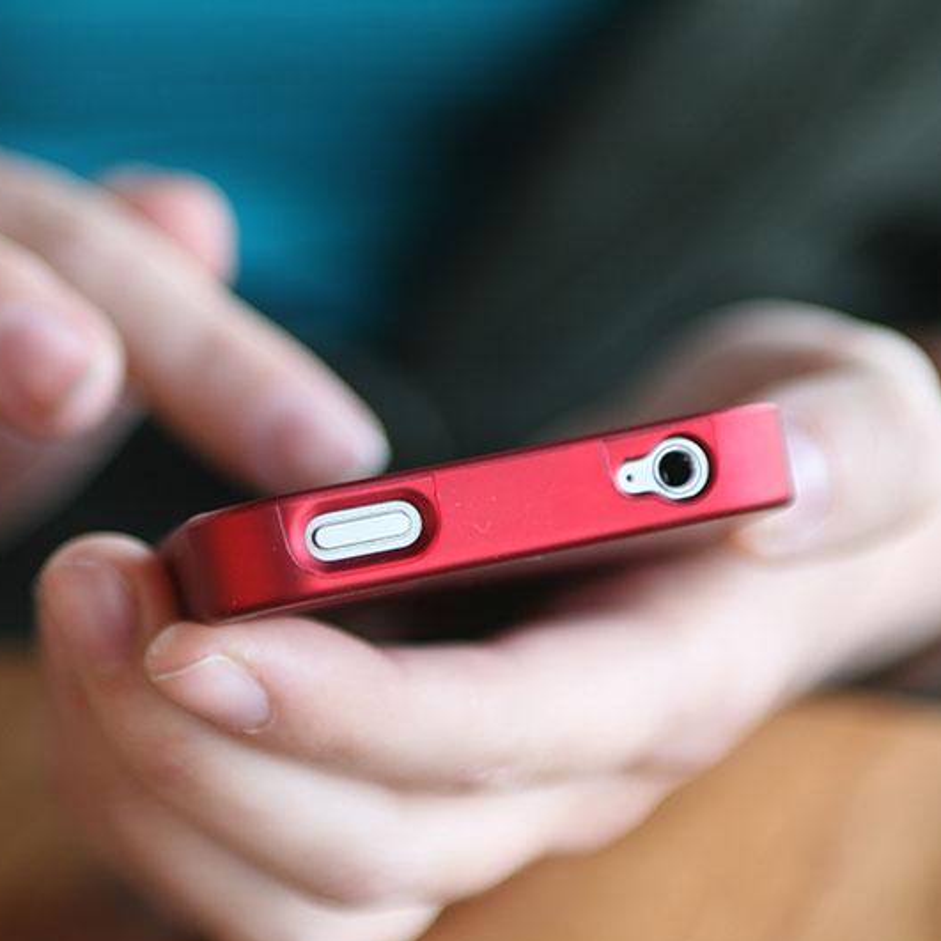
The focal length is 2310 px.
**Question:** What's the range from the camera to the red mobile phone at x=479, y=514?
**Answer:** 22.3 cm.

